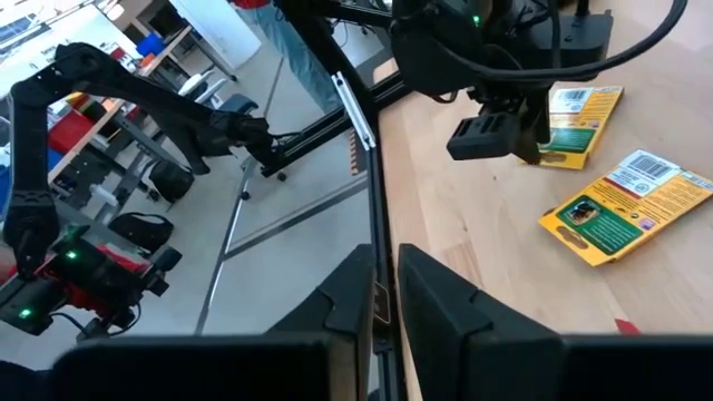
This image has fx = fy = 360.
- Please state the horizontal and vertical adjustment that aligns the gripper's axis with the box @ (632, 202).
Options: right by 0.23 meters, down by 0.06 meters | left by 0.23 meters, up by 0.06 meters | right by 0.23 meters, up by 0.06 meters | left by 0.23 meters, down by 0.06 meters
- right by 0.23 meters, down by 0.06 meters
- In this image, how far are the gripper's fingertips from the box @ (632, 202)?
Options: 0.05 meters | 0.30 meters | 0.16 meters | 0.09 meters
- 0.30 meters
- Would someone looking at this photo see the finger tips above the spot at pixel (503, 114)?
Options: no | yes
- no
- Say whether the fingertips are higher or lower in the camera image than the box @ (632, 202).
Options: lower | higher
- lower
